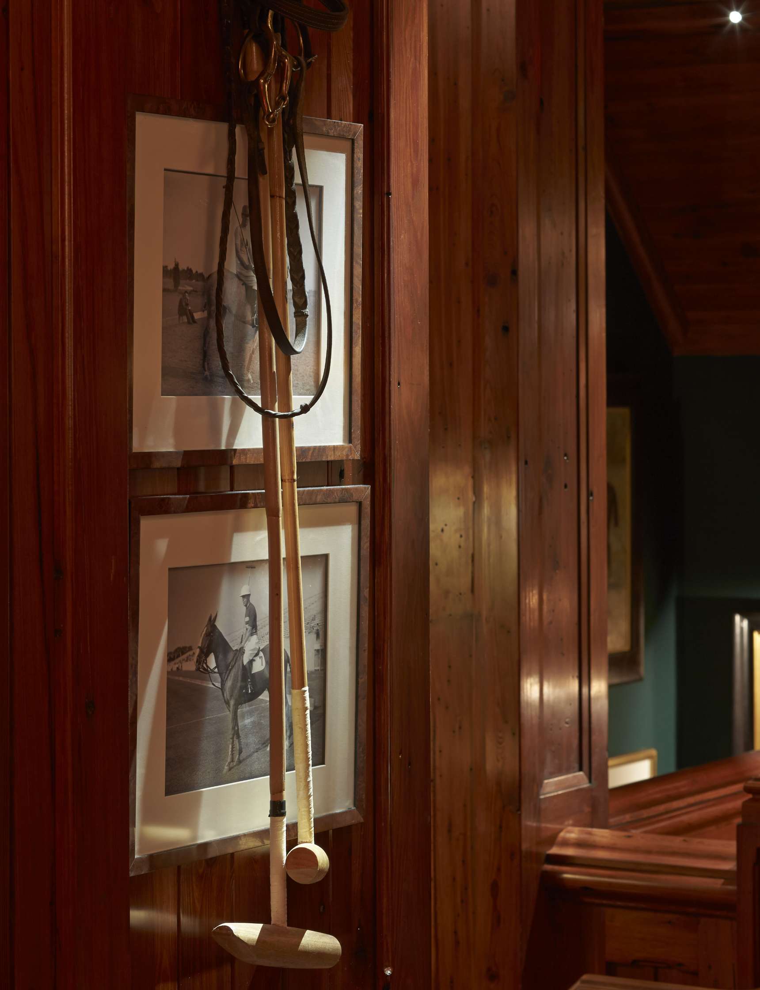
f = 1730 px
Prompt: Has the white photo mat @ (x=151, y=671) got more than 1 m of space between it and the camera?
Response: Yes

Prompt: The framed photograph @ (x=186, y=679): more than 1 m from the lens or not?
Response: Yes

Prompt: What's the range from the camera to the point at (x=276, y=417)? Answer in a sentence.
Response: The camera is 2.4 m from the point at (x=276, y=417).

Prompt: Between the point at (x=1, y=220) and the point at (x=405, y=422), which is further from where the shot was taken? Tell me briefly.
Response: Probably the point at (x=405, y=422).

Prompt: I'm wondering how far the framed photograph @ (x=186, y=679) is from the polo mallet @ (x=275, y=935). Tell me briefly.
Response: About 0.4 m apart.

